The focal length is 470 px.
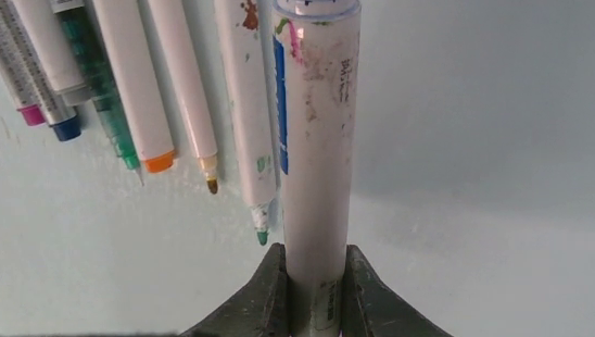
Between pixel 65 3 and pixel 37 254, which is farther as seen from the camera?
pixel 37 254

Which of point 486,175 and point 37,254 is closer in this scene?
point 486,175

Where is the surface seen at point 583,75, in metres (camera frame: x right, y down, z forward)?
(0.078, -0.025, 0.126)

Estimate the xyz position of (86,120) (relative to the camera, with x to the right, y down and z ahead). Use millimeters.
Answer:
(-81, -18, 184)

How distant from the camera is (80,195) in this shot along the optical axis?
20.3 cm

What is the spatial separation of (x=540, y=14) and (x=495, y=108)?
27mm

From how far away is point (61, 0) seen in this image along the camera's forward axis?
156mm

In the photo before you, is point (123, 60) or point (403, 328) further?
point (123, 60)

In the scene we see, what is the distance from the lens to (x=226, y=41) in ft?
0.462

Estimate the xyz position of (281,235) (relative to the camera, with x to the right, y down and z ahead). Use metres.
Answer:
(-0.006, 0.026, 0.179)

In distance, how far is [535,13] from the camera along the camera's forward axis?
0.123 metres

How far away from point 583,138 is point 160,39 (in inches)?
5.19

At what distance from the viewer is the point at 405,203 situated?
15.8 cm

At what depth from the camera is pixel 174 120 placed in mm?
171

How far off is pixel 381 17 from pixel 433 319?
11.3 centimetres

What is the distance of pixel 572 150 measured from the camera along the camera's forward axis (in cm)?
13.4

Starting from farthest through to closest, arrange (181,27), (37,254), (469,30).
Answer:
(37,254), (181,27), (469,30)

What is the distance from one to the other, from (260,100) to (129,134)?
55 mm

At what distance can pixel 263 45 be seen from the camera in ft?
0.489

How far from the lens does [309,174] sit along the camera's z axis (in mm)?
95

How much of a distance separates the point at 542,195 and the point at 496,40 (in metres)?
0.051

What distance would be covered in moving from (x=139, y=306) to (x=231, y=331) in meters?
0.164

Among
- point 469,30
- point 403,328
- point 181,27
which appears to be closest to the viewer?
point 403,328
